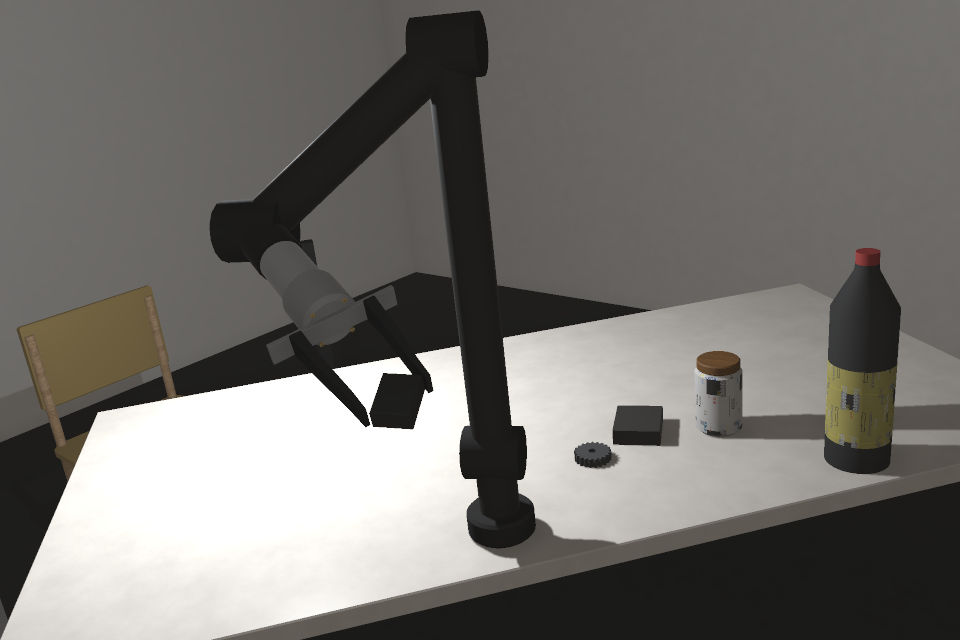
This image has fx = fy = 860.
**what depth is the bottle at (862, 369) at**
1.15 m

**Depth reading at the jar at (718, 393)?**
1.31 m

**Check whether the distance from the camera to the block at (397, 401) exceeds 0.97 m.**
No

